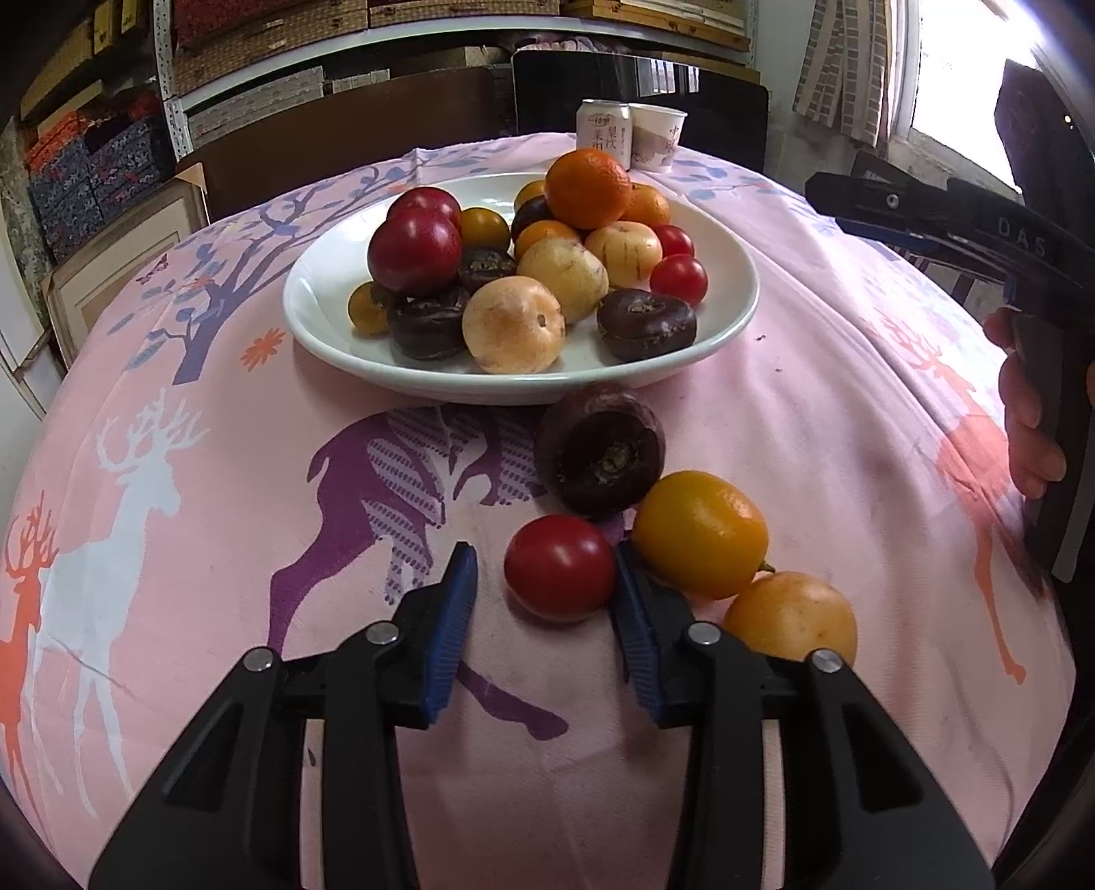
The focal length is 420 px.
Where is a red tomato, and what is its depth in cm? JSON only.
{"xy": [560, 567], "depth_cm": 10.4}
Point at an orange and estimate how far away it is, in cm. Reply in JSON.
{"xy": [587, 189], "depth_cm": 18.0}
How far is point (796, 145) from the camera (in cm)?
104.7
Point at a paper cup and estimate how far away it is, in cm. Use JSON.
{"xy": [655, 128], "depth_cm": 36.9}
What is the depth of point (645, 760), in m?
0.090
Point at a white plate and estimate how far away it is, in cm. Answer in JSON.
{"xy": [332, 267], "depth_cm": 21.2}
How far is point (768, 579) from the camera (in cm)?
10.1
